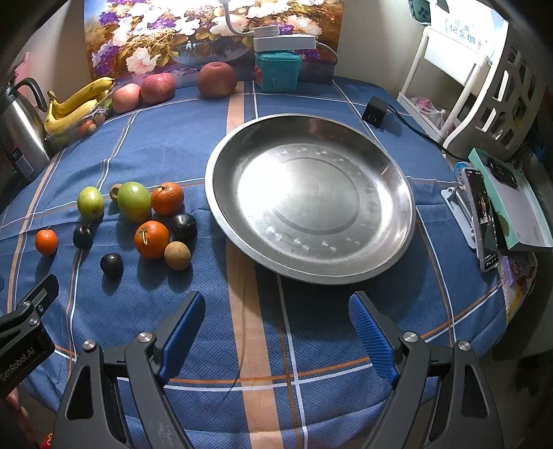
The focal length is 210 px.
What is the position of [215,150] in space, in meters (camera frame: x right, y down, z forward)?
(-0.065, -0.094, 0.210)

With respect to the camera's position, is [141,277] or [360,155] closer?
[141,277]

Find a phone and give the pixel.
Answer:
(482, 214)

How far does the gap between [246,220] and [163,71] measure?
0.415 m

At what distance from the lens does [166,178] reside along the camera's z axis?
0.741 feet

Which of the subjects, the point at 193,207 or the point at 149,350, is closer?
the point at 149,350

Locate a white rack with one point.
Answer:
(484, 93)

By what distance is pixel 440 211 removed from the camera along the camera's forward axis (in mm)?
244

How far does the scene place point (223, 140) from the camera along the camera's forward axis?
0.218 metres

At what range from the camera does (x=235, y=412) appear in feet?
0.416

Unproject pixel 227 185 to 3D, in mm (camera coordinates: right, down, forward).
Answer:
(-50, -54, 214)

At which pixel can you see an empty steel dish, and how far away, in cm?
[309,197], 23.1 cm

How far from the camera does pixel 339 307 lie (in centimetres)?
17.6

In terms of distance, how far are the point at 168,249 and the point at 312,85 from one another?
44.0cm

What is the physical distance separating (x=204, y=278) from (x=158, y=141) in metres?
0.222

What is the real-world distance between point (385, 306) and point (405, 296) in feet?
0.097

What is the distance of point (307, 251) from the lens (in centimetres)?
19.9

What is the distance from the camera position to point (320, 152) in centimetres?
26.5

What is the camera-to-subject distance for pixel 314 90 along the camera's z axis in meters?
0.363

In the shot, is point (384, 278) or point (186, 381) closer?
point (186, 381)
